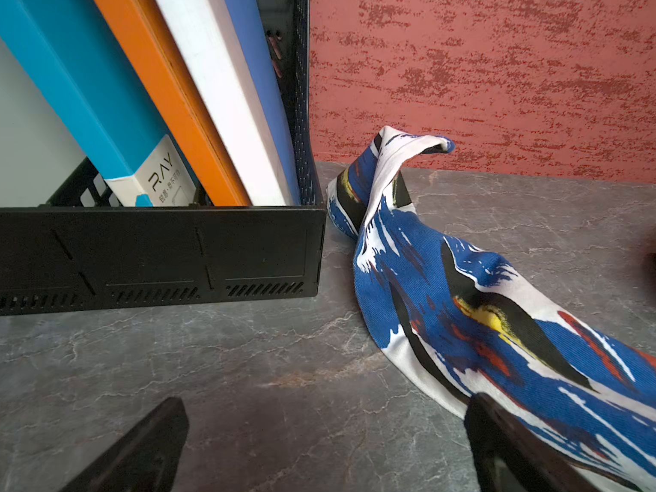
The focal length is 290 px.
Q1. For the spot at (x=49, y=36) and the spot at (x=315, y=252), which is farther from the camera?
A1. the spot at (x=315, y=252)

Q2. What's the z-distance of the spot at (x=160, y=412) from the camera? I need it in inches.
A2. approximately 3.3 inches

Q3. How far is the spot at (x=122, y=120) from where the picture was taken? I need it in inches.
A3. approximately 6.7 inches

Q4. Judging from the image, how far is the spot at (x=160, y=412) from the spot at (x=456, y=161)? I need it in inches.
A4. approximately 19.1 inches

